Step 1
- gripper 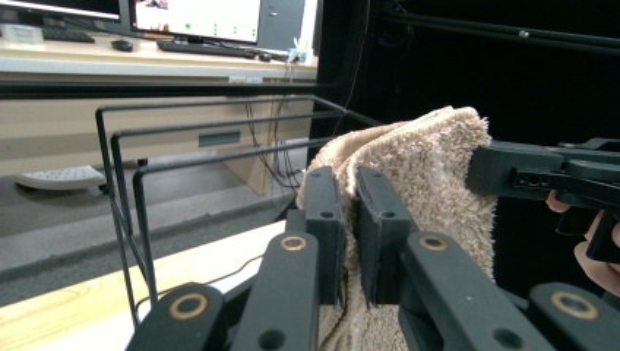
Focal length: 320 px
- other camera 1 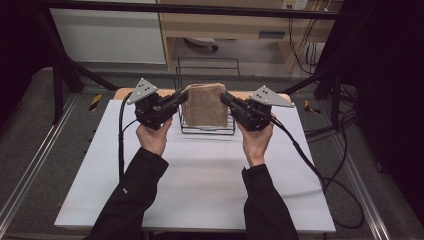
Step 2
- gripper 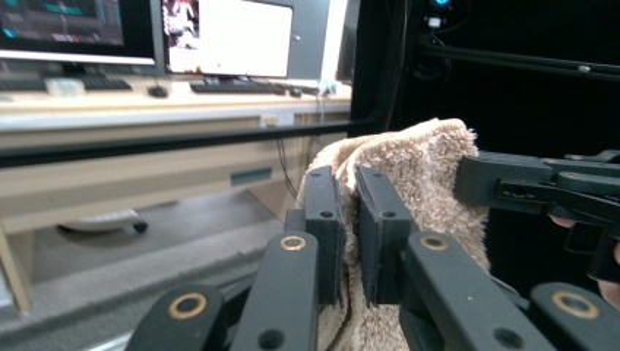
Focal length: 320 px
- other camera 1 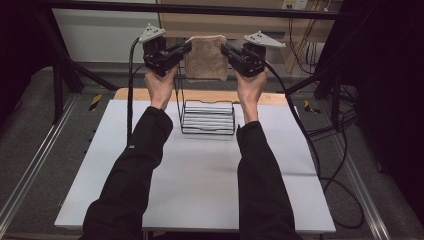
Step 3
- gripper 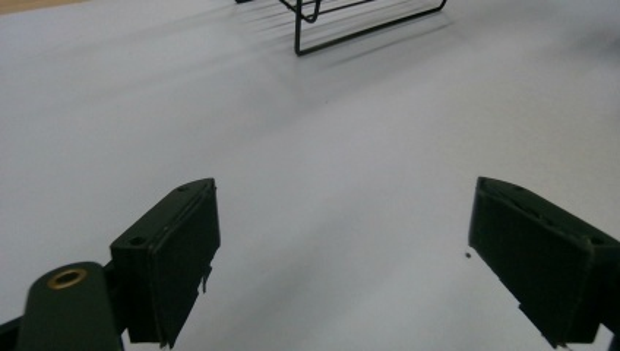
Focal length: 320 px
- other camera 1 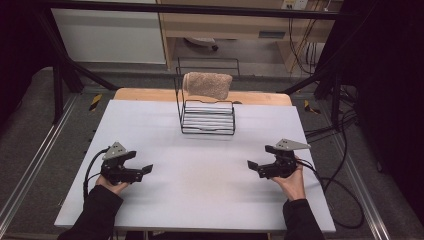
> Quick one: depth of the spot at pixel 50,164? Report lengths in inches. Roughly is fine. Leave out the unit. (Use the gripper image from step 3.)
7
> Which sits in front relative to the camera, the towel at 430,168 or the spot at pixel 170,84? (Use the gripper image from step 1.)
towel at 430,168
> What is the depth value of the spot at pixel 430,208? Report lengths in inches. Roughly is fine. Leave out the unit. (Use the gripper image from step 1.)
6
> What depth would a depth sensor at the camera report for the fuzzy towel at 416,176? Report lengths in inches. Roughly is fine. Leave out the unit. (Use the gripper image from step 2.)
6
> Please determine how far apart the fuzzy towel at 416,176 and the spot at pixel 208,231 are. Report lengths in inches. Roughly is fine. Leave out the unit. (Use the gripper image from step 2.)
65
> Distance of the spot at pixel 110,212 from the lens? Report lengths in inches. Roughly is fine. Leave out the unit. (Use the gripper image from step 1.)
58
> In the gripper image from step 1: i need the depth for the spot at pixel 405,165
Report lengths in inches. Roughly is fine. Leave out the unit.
5
